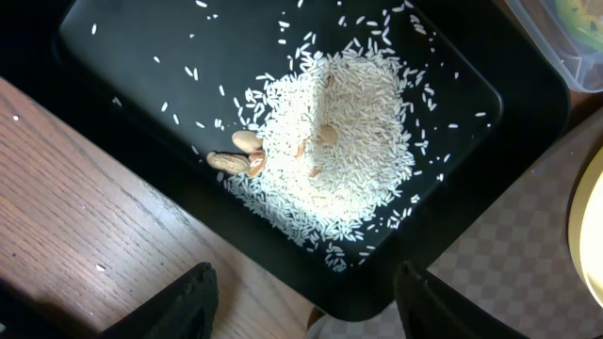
From the camera, how far is the point at (121,190)?
[a] 85.8 cm
[b] 20.9 cm
[c] 42.4 cm
[d] 173.7 cm
=> [b]
please estimate depth for the point at (578,305)
[a] 24.2 cm
[b] 12.4 cm
=> [a]
What distance is there between the point at (561,70) and the point at (308,254)?
[a] 20.7 cm
[b] 45.3 cm
=> [a]
Depth of the point at (374,102) from the viewer?
[a] 19.6 cm
[b] 86.2 cm
[c] 41.1 cm
=> [a]
The point at (282,215) is how far from the camera?
[a] 21.3 cm
[b] 10.4 cm
[c] 43.6 cm
[d] 5.1 cm
=> [a]
